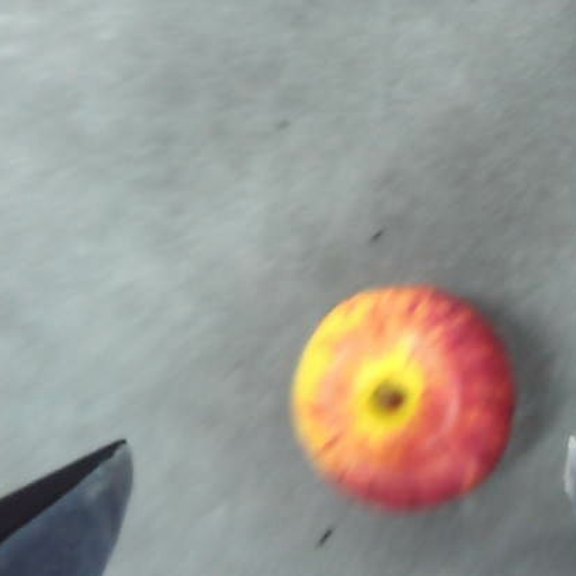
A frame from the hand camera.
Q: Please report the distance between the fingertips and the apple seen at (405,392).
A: Distance is 57 millimeters.
